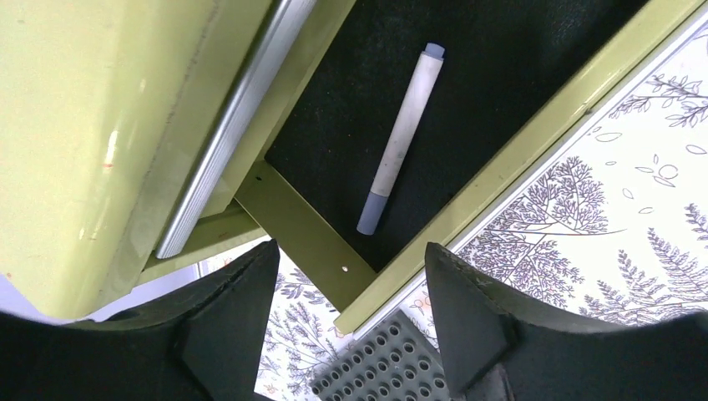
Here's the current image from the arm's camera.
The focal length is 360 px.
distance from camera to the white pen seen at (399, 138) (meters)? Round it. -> It's 0.22 meters away.
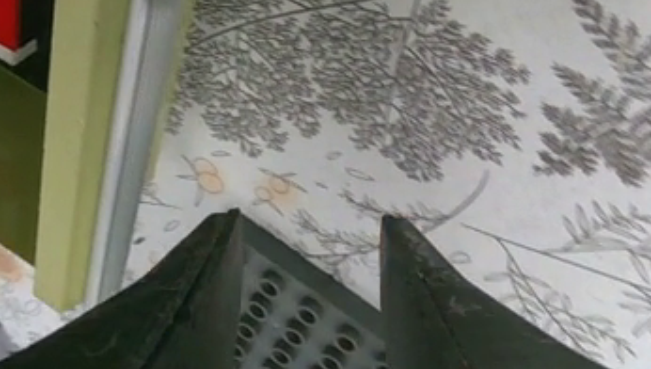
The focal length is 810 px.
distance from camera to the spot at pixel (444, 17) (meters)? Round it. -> It's 0.20 meters away.
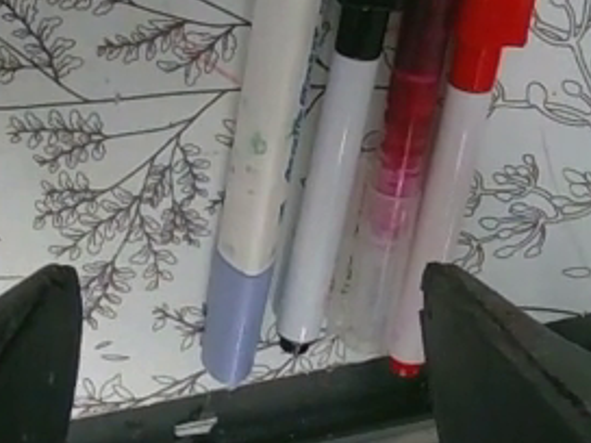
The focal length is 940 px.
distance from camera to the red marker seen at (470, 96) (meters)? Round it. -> It's 0.18 meters away.
